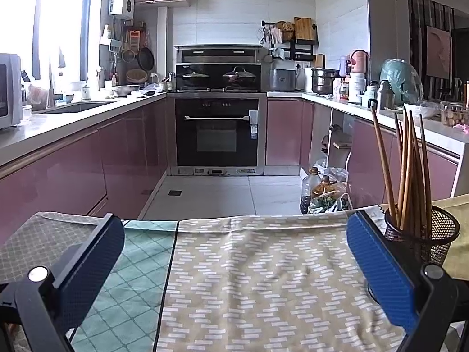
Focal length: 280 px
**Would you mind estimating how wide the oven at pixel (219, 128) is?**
Approximately 83.3 cm

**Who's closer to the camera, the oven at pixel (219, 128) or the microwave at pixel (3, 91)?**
The microwave

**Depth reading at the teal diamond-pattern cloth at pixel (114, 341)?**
Approximately 18.7 cm

